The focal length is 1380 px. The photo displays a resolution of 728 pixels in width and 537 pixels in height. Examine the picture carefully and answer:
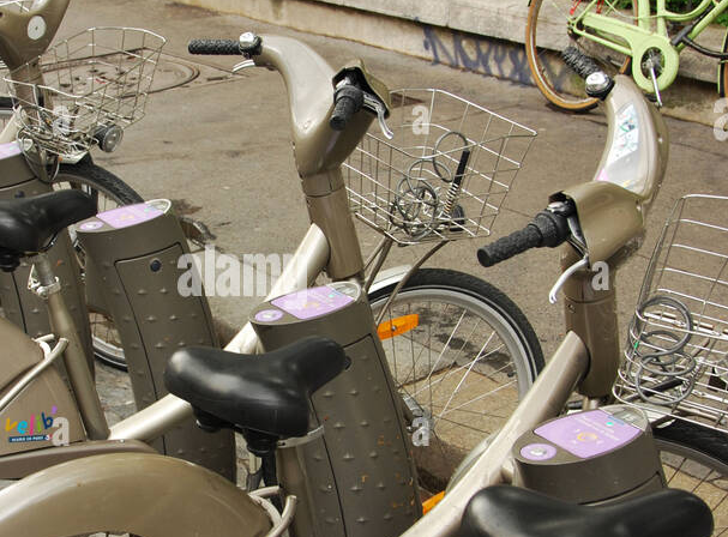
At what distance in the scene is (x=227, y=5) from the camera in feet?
32.5

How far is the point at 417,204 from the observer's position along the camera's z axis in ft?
11.2

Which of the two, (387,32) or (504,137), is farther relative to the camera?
(387,32)

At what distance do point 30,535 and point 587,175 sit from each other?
14.2 feet

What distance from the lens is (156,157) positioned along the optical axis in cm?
698

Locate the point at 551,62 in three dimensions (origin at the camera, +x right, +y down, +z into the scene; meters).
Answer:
(1.00, -1.11, 7.67)

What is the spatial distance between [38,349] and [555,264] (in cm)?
262

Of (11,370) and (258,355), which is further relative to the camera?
(11,370)

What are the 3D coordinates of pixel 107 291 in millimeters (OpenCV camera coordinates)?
(-674, 61, 3590)

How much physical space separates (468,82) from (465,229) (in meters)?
4.76

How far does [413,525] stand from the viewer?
297cm

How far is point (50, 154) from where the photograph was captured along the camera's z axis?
4.27m

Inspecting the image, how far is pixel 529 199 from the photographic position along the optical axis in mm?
5968

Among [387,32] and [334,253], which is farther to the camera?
[387,32]

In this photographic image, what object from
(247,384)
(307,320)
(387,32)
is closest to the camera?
(247,384)

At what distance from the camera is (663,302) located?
274cm

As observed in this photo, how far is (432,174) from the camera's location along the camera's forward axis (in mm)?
3692

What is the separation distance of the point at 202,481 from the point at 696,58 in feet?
17.3

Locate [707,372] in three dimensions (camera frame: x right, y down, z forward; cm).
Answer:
(63, 19, 261)

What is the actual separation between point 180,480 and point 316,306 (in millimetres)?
592

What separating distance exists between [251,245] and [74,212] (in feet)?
8.15

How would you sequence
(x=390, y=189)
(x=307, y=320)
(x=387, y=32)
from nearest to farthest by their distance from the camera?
(x=307, y=320)
(x=390, y=189)
(x=387, y=32)

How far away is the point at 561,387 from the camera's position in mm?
2835
